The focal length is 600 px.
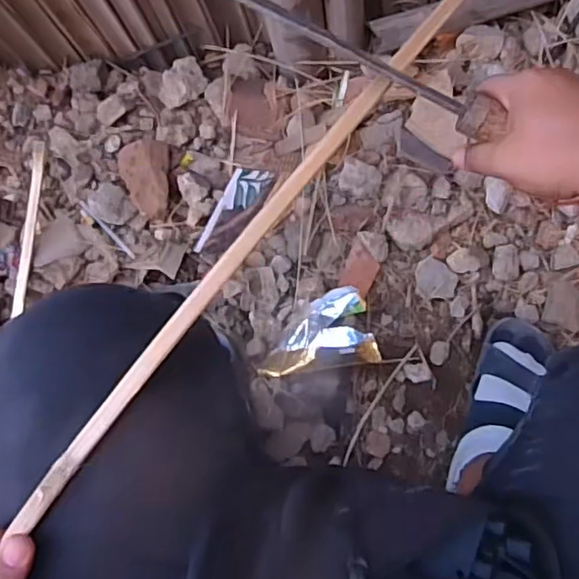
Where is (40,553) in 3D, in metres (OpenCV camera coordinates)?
(-0.142, 0.152, 0.373)

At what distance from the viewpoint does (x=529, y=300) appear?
76.4cm

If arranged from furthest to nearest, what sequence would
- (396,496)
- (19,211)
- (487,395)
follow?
(19,211)
(487,395)
(396,496)

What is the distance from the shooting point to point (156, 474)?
0.40 metres

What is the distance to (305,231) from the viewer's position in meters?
0.77

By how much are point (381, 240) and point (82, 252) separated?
38.3 cm

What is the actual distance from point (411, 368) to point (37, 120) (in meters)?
0.58

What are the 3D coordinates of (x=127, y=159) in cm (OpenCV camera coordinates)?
(-20.8, -16.8, 78.2)

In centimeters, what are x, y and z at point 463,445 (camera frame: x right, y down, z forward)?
(20.2, 18.1, 69.4)

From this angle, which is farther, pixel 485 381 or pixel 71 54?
pixel 71 54

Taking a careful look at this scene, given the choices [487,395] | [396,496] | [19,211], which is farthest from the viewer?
[19,211]

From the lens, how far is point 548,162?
0.35m

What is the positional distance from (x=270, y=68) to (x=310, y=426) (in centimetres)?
46.9

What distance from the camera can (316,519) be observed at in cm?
35.6

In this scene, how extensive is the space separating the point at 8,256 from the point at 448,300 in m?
0.55

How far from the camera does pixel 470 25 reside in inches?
29.32

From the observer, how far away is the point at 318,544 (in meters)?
0.34

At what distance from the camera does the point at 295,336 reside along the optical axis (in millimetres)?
751

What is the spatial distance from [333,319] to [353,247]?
10.6cm

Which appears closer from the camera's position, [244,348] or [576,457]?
[576,457]

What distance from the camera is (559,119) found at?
0.34 meters

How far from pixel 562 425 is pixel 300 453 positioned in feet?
1.34

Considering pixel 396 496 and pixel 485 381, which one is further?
pixel 485 381
